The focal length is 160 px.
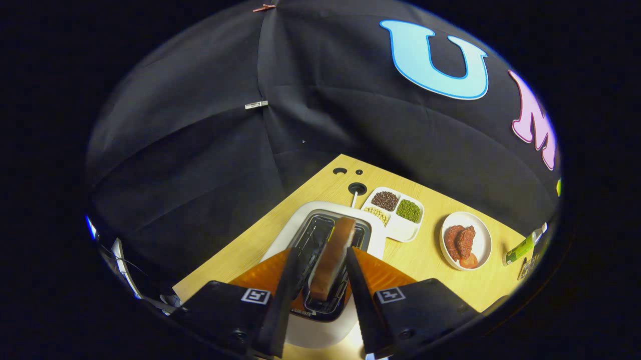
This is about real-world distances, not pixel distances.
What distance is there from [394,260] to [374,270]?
0.807 feet

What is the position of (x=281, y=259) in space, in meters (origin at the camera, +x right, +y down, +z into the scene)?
(-0.034, 0.067, 0.116)

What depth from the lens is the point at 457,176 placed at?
400 millimetres

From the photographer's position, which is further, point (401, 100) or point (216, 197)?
point (216, 197)

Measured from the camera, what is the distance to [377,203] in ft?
1.296

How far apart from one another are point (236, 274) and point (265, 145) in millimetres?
589

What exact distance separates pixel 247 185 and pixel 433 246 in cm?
70.4

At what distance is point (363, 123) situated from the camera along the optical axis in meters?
0.499

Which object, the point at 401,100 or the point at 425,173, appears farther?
the point at 425,173

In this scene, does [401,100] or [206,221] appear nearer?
[401,100]

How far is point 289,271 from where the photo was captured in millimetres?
98

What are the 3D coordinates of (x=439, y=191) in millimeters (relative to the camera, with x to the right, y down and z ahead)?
(403, 18, 476)

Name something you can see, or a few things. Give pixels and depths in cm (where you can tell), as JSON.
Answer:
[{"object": "pale wooden table", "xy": [425, 259], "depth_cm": 27.7}, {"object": "white divided tray", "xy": [400, 228], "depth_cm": 33.3}, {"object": "small round white plate", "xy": [481, 240]}, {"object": "white toaster", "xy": [320, 235], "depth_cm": 18.5}]

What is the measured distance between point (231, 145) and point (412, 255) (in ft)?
2.310

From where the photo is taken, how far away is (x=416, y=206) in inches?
15.15

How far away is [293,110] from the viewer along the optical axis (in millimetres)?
581

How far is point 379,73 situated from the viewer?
0.342 m

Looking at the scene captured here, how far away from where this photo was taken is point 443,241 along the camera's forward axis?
0.973 feet
